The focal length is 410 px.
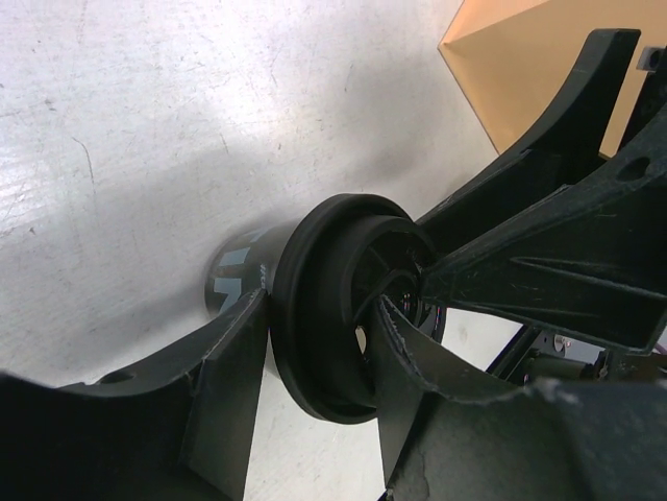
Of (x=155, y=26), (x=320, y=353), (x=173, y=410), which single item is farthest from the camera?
(x=155, y=26)

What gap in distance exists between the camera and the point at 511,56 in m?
0.313

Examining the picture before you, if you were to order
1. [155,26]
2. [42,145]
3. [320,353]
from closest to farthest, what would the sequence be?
1. [320,353]
2. [42,145]
3. [155,26]

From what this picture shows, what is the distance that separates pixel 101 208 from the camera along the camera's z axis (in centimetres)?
18.4

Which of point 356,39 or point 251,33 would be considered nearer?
point 251,33

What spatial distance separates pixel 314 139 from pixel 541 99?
206 millimetres

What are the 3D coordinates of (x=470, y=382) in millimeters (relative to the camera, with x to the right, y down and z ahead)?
(24, 22, 71)

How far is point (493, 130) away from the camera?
389 mm

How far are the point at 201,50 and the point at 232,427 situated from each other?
0.190 metres

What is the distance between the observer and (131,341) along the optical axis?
0.193 meters

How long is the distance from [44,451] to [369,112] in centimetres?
28.3

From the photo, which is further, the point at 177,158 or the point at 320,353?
the point at 177,158

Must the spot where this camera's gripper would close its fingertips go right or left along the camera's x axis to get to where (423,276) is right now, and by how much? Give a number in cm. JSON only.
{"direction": "right", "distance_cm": 4.1}

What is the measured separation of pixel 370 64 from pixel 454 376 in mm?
267

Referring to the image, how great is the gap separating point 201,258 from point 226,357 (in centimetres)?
12.7

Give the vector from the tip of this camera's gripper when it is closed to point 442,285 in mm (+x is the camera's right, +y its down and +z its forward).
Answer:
(47, -6, 6)

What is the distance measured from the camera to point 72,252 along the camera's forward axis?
17.7cm

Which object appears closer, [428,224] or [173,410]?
[173,410]

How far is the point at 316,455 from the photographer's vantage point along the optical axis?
26.8cm

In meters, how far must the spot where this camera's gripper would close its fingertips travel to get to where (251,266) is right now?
0.038

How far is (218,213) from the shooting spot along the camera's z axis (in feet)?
0.722

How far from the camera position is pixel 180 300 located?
20.8 centimetres

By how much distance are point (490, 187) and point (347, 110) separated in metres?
0.133

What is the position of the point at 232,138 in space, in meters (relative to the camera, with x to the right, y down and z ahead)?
(-0.054, -0.064, 0.225)

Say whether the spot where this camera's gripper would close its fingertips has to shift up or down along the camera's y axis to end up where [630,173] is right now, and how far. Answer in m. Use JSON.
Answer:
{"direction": "up", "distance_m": 0.042}

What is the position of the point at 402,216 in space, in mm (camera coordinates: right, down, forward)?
(30, -16, 171)

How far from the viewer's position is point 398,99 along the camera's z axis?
12.23 inches
